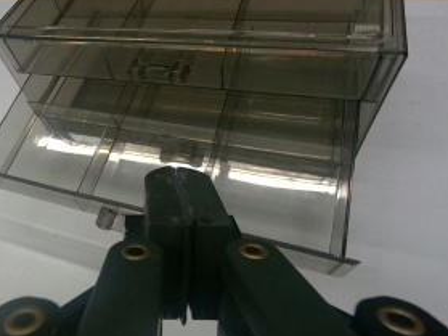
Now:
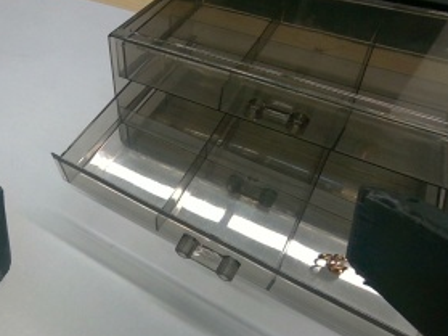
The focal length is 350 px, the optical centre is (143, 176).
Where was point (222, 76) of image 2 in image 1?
[101, 46]
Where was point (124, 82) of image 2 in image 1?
[24, 77]
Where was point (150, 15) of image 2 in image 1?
[28, 2]
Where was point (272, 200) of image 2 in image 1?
[194, 150]
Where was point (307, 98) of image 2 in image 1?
[180, 47]
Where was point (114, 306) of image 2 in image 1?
[65, 290]
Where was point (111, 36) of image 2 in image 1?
out of view
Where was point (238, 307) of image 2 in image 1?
hidden
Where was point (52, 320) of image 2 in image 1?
hidden
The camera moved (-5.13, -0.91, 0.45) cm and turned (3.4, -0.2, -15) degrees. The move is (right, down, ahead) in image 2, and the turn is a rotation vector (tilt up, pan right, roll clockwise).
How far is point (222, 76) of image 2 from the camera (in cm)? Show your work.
In image 1: (101, 46)
Lens distortion: small
With the camera's turn undone = (101, 46) rotated by (-3.4, 0.2, 15) degrees = (135, 63)
Parallax in x = 135 - 222 = -87 px
Pixels from centre = 135 - 143 = -8 px
Depth = (focal length * move right - pixels from centre * move ahead) / parallax = (350 * (-5.13) - (-8) * 0.45) / (-87) = (-1795.5 - (-3.6)) / (-87) = -1791.9 / (-87) = 20.6 cm
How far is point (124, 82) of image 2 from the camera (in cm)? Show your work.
In image 1: (24, 77)
Lens distortion: small
With the camera's turn undone = (24, 77) rotated by (-3.4, 0.2, 15) degrees = (54, 72)
Parallax in x = 54 - 124 = -70 px
Pixels from centre = 54 - 143 = -89 px
Depth = (focal length * move right - pixels from centre * move ahead) / parallax = (350 * (-5.13) - (-89) * 0.45) / (-70) = (-1795.5 - (-40.05)) / (-70) = -1755.45 / (-70) = 25.1 cm
